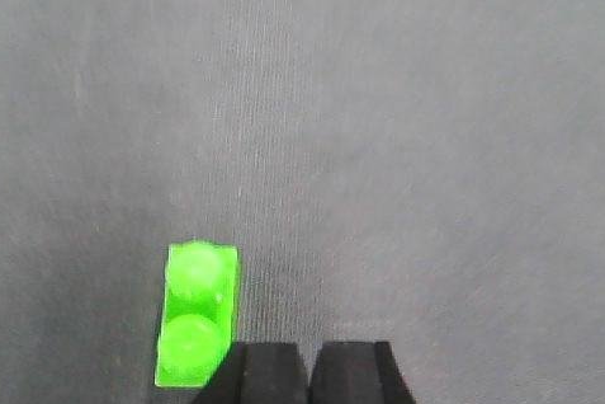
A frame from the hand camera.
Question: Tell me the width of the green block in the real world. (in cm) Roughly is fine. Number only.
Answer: 3

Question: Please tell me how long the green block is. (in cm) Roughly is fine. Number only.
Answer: 6

